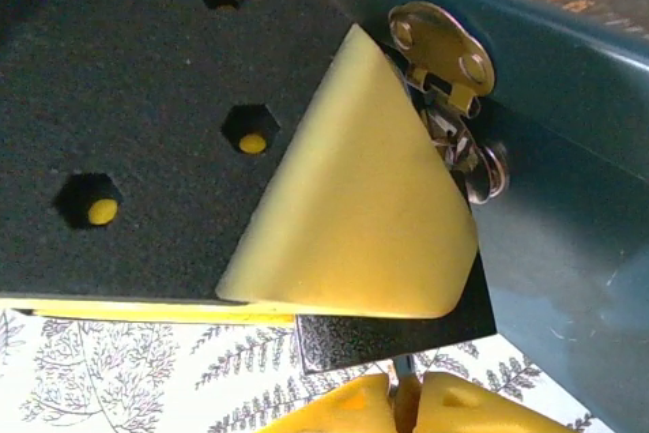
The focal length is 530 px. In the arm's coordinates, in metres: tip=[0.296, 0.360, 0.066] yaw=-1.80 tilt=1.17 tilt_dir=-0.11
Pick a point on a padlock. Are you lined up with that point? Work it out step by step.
Padlock: at (370, 341)
Spot straight below the gripper: (406, 405)
Error right in the picture ~ 0.001 m
Error up in the picture ~ 0.002 m
Picture right, in the arm's axes = (cos(yaw), sin(yaw)) = (cos(-1.80), sin(-1.80)) = (-0.227, -0.974)
Picture up, in the arm's axes = (-sin(yaw), cos(yaw)) = (0.974, -0.227)
Move = error right * picture right + error up * picture up = 0.001 * (-0.227, -0.974) + 0.002 * (0.974, -0.227) = (0.002, -0.001) m
New position = tip + move = (0.296, 0.360) + (0.002, -0.001) = (0.298, 0.359) m
Length of the move = sqrt(0.002**2 + (-0.001)**2) = 0.002 m
Lined up (within 0.02 m)? 0.002 < 0.02, so yes
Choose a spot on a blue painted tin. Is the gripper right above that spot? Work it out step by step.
Blue painted tin: at (641, 230)
Spot straight below the gripper: (406, 405)
Error right in the picture ~ 0.041 m
Error up in the picture ~ 0.013 m
Picture right, in the arm's axes = (cos(yaw), sin(yaw)) = (cos(-1.80), sin(-1.80)) = (-0.227, -0.974)
Picture up, in the arm's axes = (-sin(yaw), cos(yaw)) = (0.974, -0.227)
Move = error right * picture right + error up * picture up = 0.041 * (-0.227, -0.974) + 0.013 * (0.974, -0.227) = (0.003, -0.043) m
New position = tip + move = (0.296, 0.360) + (0.003, -0.043) = (0.299, 0.317) m
Length of the move = sqrt(0.003**2 + (-0.043)**2) = 0.043 m
Lined up (within 0.02 m)? 0.043 >= 0.02, so no
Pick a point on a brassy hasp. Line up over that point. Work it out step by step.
Brassy hasp: at (440, 48)
Spot straight below the gripper: (406, 405)
Error right in the picture ~ 0.019 m
Error up in the picture ~ 0.034 m
Picture right, in the arm's axes = (cos(yaw), sin(yaw)) = (cos(-1.80), sin(-1.80)) = (-0.227, -0.974)
Picture up, in the arm's axes = (-sin(yaw), cos(yaw)) = (0.974, -0.227)
Move = error right * picture right + error up * picture up = 0.019 * (-0.227, -0.974) + 0.034 * (0.974, -0.227) = (0.029, -0.026) m
New position = tip + move = (0.296, 0.360) + (0.029, -0.026) = (0.325, 0.334) m
Length of the move = sqrt(0.029**2 + (-0.026)**2) = 0.039 m
Lined up already (within 0.02 m)? 0.039 >= 0.02, so no
